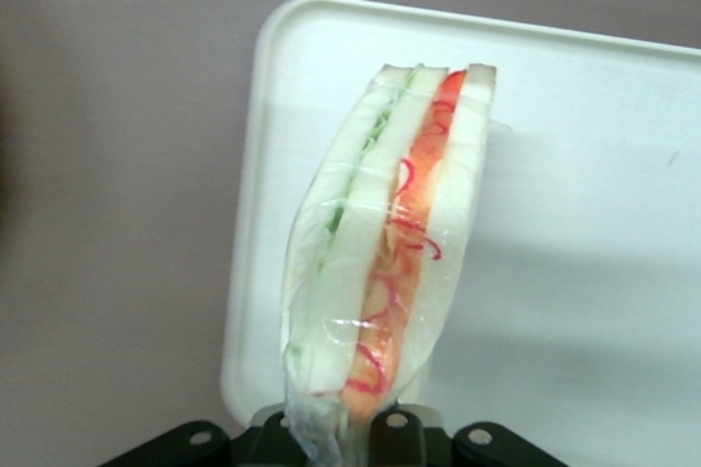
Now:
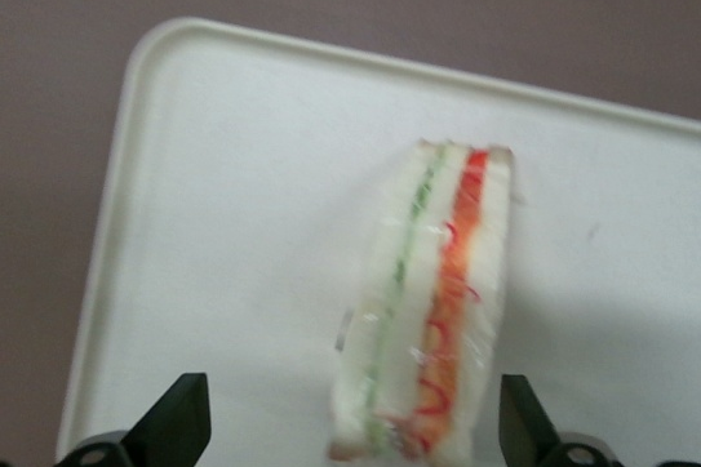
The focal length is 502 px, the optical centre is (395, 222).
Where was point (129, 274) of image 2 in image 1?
[271, 225]
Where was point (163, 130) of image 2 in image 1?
[291, 97]
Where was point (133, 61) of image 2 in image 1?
[258, 36]
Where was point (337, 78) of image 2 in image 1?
[447, 40]
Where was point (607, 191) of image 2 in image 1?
[683, 124]
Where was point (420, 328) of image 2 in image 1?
moved
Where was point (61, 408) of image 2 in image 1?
[218, 344]
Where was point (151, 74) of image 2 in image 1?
[277, 47]
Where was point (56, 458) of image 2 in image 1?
[218, 386]
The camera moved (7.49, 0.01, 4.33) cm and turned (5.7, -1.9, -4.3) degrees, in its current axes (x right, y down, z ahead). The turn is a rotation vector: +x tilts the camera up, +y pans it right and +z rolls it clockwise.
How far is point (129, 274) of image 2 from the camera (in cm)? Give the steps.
In image 1: (271, 225)
Lens distortion: small
Corrected for the turn = (271, 225) rotated by (-5.7, 1.9, 4.3) degrees = (286, 266)
Parallax in x = 286 − 129 = 157 px
Pixels from centre = 286 − 395 = -109 px
Depth = (focal length × move right − pixels from centre × move ahead) ÷ parallax = (502 × 7.49 − (-109) × 4.33) ÷ 157 = (3759.98 − (-471.97)) ÷ 157 = 4231.95 ÷ 157 = 27.0 cm
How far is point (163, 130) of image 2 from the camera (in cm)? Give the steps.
In image 1: (291, 97)
Lens distortion: small
Corrected for the turn = (291, 97) rotated by (-5.7, 1.9, 4.3) degrees = (318, 143)
Parallax in x = 318 − 163 = 155 px
Pixels from centre = 318 − 395 = -77 px
Depth = (focal length × move right − pixels from centre × move ahead) ÷ parallax = (502 × 7.49 − (-77) × 4.33) ÷ 155 = (3759.98 − (-333.41)) ÷ 155 = 4093.39 ÷ 155 = 26.4 cm
